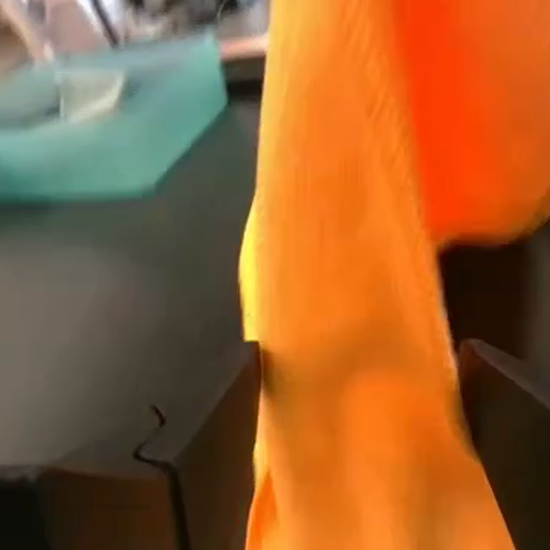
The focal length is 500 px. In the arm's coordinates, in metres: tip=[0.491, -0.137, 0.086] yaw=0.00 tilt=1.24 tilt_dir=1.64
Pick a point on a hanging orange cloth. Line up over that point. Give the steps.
Hanging orange cloth: pixel (358, 306)
Spot straight below the gripper: (362, 364)
Offset right in the picture: about 0.001 m
Offset up in the picture: about 0.004 m
Picture right, in the arm's axes = (cos(yaw), sin(yaw)) = (cos(0.00), sin(0.00)) = (1.000, 0.000)
Picture up, in the arm's axes = (-sin(yaw), cos(yaw)) = (0.000, 1.000)
Move = offset right * picture right + offset up * picture up = 0.001 * (1.000, 0.000) + 0.004 * (0.000, 1.000) = (0.001, 0.004) m
Goal = tip + move = (0.491, -0.137) + (0.001, 0.004) = (0.492, -0.133) m
Distance to move = sqrt(0.001^2 + 0.004^2) = 0.004 m
Lined up before the move (within 0.02 m)? 0.004 < 0.02, so yes
